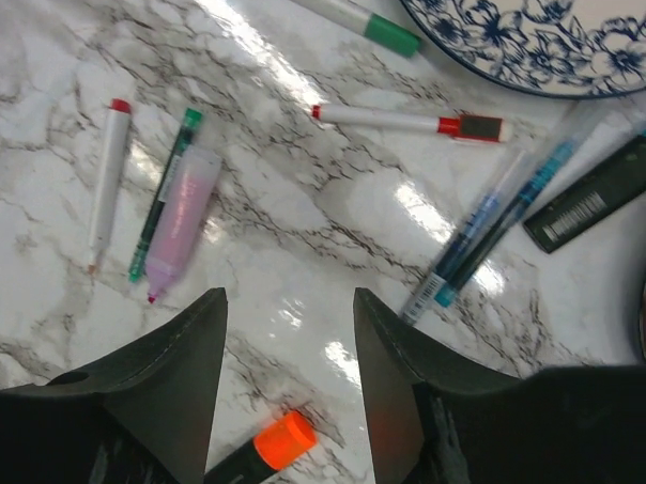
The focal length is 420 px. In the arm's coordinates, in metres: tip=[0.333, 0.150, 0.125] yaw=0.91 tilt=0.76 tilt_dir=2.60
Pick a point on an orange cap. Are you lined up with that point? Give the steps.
Orange cap: at (288, 438)
Spot straight below the gripper: (315, 253)
Gap right in the picture ≈ -0.017 m
Gap up in the picture ≈ -0.115 m
Picture right, in the arm's axes = (cos(yaw), sin(yaw)) = (cos(0.91), sin(0.91)) = (0.614, 0.790)
Picture up, in the arm's axes = (-sin(yaw), cos(yaw)) = (-0.790, 0.614)
Move = gap right · picture right + gap up · picture up = -0.017 · (0.614, 0.790) + (-0.115) · (-0.790, 0.614) = (0.080, -0.084) m
Goal = tip + move = (0.333, 0.150) + (0.080, -0.084) = (0.413, 0.066) m
Length of the move = √(0.080² + (-0.084)²) = 0.116 m
Lined up (within 0.02 m)? 0.116 ≥ 0.02, so no
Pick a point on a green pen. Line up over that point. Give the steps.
Green pen: at (193, 118)
Spot straight below the gripper: (315, 253)
Gap right in the picture ≈ -0.072 m
Gap up in the picture ≈ 0.082 m
Picture right, in the arm's axes = (cos(yaw), sin(yaw)) = (cos(0.91), sin(0.91)) = (0.614, 0.790)
Picture up, in the arm's axes = (-sin(yaw), cos(yaw)) = (-0.790, 0.614)
Move = gap right · picture right + gap up · picture up = -0.072 · (0.614, 0.790) + 0.082 · (-0.790, 0.614) = (-0.109, -0.007) m
Goal = tip + move = (0.333, 0.150) + (-0.109, -0.007) = (0.224, 0.143) m
Length of the move = √((-0.109)² + (-0.007)²) = 0.109 m
Lined up already (within 0.02 m)? 0.109 ≥ 0.02, so no
